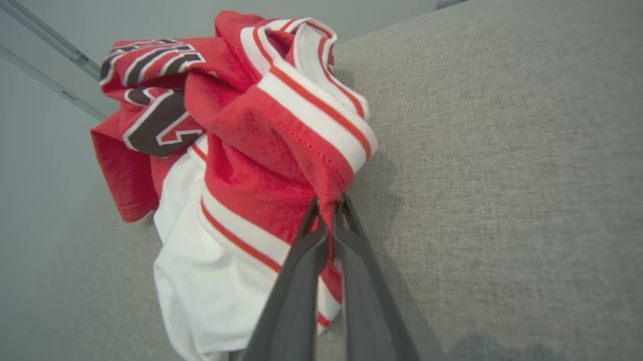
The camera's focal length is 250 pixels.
Depth of the crumpled red-and-white jersey garment near column 261, row 131 from the viewer? In cm, please. Don't use digits. Ten centimetres
How far is the point at column 423, row 251 from me, looking through this camera? In cm, please. Don't use digits. Eleven centimetres
What's the depth to the point at column 331, row 336? In cm, please. Don't use digits. Ten centimetres
From the camera, how far is the point at column 366, row 87? In cm, please. Don't use digits. Eighteen centimetres
How far is the point at column 498, row 266 from me, looking through this camera? In cm, please. Don't use digits. Nine centimetres
Not the pixel distance, the real one: how far is the point at column 410, row 156 from the crumpled red-and-white jersey garment near column 261, row 131? In cm, please. Don't use digits. Eight centimetres
depth of the point at column 410, row 156
In cm, please. Don't use digits. Thirteen centimetres
